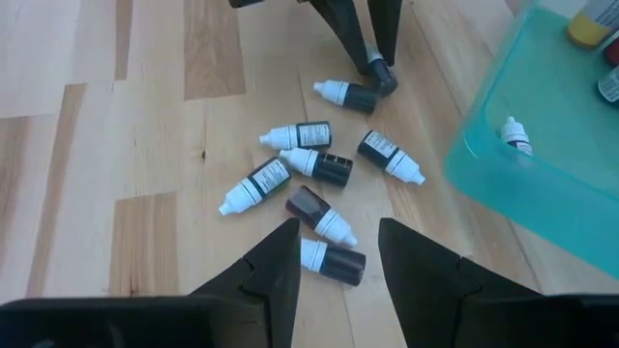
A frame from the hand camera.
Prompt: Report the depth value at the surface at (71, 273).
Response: 18.0 cm.

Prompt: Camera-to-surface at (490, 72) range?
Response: 24.6 cm.

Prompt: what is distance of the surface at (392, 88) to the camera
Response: 24.1 cm.

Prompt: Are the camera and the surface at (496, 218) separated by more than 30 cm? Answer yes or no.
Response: No.

